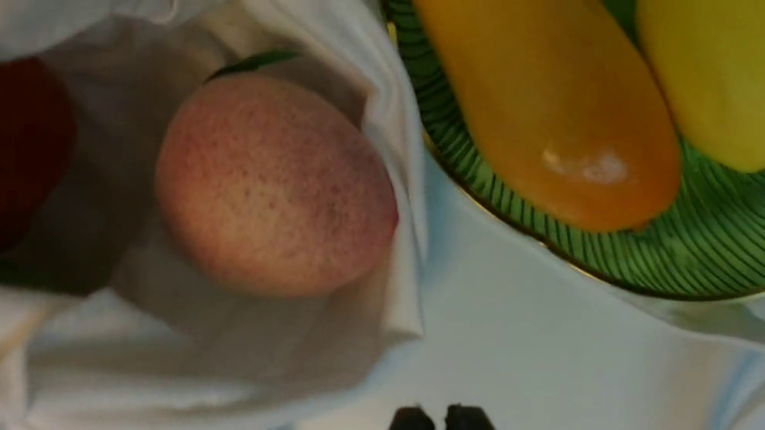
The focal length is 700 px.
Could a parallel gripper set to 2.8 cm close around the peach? nope
